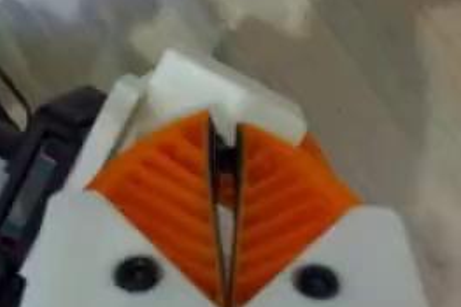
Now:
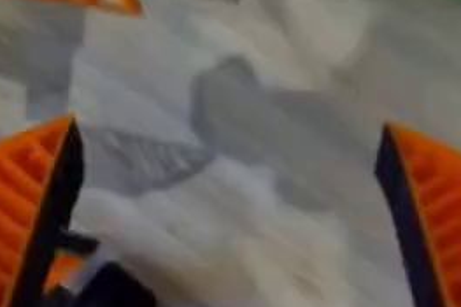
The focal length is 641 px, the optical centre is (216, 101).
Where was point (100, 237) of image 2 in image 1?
out of view
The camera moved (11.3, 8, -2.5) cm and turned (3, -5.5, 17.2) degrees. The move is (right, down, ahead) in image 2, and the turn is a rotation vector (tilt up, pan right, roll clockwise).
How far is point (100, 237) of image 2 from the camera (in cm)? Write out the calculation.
In image 1: out of view, so can't triangulate
Depth ≈ 43.6 cm
